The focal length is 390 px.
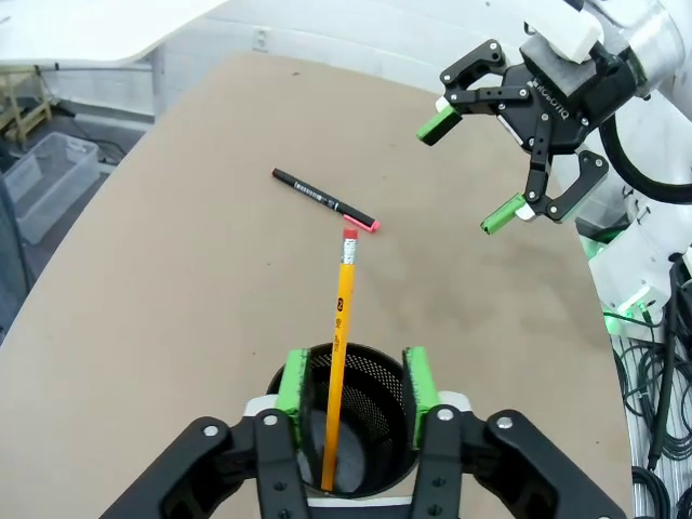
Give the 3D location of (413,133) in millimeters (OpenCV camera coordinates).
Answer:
(97, -186, 530)

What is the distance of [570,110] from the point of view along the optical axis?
0.723 ft

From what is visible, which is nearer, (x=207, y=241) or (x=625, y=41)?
(x=625, y=41)

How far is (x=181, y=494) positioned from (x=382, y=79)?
26.63 inches

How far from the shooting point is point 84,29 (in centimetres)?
62.5

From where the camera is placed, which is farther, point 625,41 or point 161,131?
point 161,131

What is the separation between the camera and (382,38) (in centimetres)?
137.7

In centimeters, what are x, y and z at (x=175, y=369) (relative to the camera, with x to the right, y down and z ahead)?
(-12.6, 7.8, 26.6)

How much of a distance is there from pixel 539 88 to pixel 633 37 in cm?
8.3

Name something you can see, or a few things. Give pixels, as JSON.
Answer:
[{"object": "pencil", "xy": [341, 325]}, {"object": "holder", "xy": [373, 434]}]

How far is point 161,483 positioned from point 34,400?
9.76 inches

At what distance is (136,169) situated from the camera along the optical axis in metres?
0.379

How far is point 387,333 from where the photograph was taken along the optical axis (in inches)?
12.74

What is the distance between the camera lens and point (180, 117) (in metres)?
0.451

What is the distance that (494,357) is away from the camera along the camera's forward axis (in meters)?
0.328

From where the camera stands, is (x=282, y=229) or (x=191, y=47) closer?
(x=282, y=229)

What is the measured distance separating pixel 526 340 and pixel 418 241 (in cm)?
14.7

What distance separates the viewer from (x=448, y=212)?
43.6 centimetres
